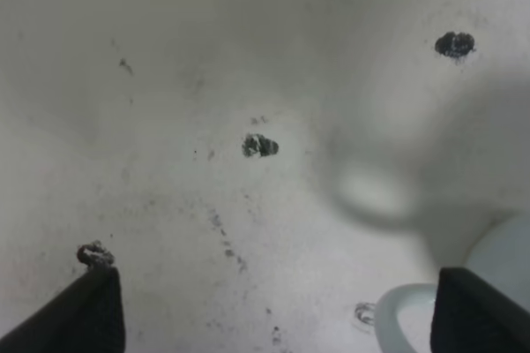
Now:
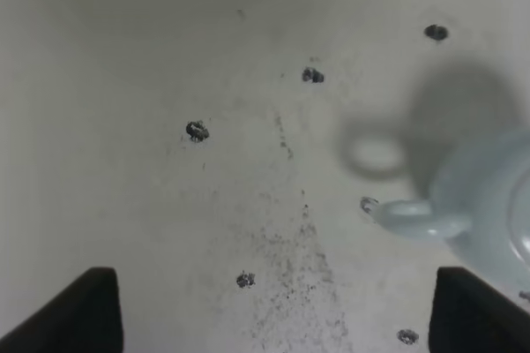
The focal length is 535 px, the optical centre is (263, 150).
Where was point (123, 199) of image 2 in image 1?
out of view
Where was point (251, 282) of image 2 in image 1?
out of view
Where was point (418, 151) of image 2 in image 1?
[433, 225]
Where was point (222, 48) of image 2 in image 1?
[110, 127]
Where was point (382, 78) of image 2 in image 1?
[369, 128]
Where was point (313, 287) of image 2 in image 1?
out of view
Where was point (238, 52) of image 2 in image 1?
[136, 129]
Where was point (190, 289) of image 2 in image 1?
out of view
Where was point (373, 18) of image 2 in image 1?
[346, 36]
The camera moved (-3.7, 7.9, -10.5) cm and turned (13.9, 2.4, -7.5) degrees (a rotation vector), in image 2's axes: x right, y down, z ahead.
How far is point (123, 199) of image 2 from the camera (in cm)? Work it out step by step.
Match in image 1: out of view, so can't triangulate
Depth by eye ≈ 26.4 cm
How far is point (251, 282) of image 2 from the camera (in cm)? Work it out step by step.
Match in image 1: out of view, so can't triangulate
Depth by eye ≈ 27.4 cm
